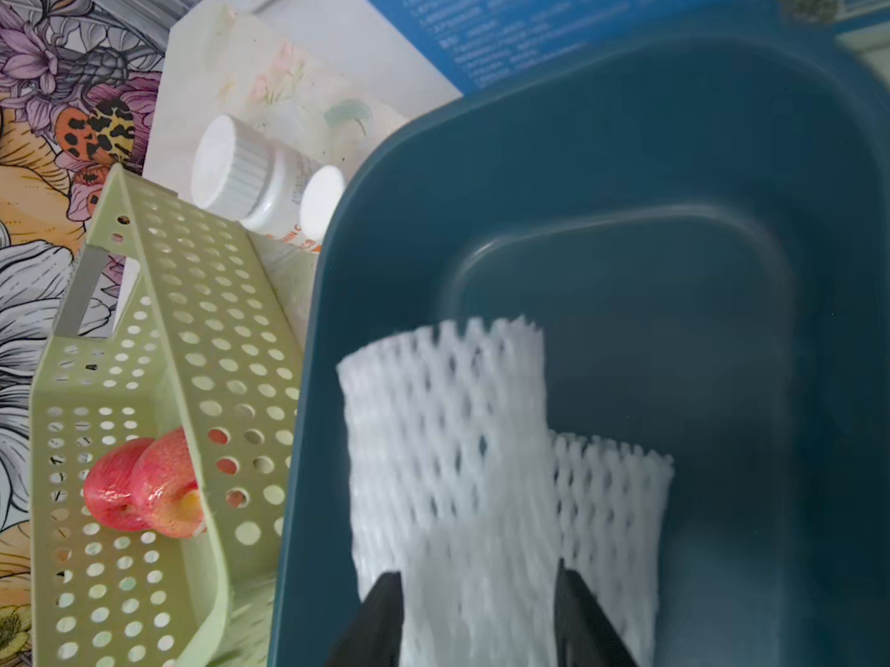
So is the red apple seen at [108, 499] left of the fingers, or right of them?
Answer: Left.
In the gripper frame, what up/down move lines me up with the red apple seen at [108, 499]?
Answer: Down: 12.5 cm.
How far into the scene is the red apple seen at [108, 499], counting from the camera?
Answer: 28.5 cm.
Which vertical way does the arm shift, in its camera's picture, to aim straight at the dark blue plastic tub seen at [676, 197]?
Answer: Up.
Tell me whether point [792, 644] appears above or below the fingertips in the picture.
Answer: Below.
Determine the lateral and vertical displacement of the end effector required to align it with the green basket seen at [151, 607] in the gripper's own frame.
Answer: Left: 22.5 cm and down: 18.8 cm.
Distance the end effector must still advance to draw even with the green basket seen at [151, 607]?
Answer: 12.0 cm.
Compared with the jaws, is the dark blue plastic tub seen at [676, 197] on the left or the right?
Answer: Right.
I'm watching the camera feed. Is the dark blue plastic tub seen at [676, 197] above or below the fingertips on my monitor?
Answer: Above.
